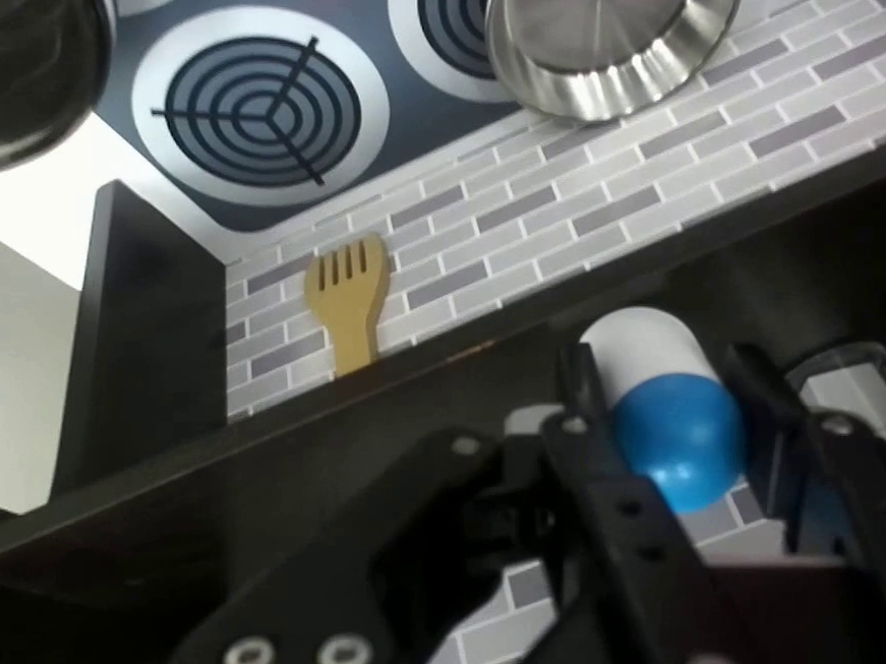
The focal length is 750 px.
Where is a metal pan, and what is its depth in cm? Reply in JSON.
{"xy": [609, 8], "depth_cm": 35.8}
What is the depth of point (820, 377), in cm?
24.5
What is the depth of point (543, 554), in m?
0.125
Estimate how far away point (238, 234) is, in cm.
42.2
